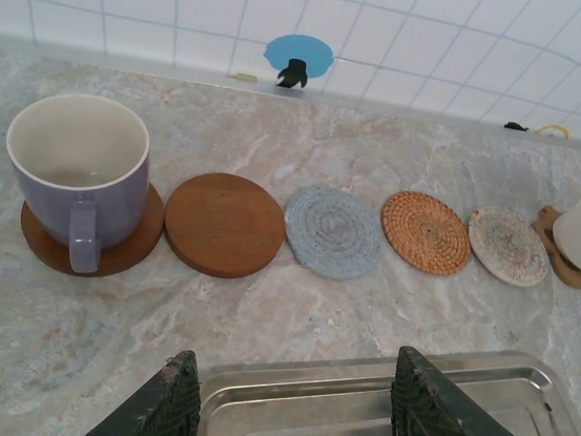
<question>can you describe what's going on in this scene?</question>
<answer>a row of round coasters is laid out on a marbled countertop, with a mug sitting on the leftmost one. there's a metal sink in front and a tiled wall behind. two black gripper fingers poke in at the bottom of the view.</answer>
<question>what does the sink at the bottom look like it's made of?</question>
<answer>it looks like it's made of stainless steel.</answer>
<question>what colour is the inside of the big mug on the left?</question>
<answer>cream or off-white</answer>
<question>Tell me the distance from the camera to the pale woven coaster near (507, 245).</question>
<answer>About 47.3 centimeters.</answer>
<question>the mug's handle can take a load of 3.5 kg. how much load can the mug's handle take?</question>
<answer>the mug's handle can take 3.5 kg.</answer>
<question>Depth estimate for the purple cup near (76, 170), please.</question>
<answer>It's roughly 33.9 centimeters from the lens.</answer>
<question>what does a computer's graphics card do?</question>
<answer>it handles the work of drawing images and video for the screen.</answer>
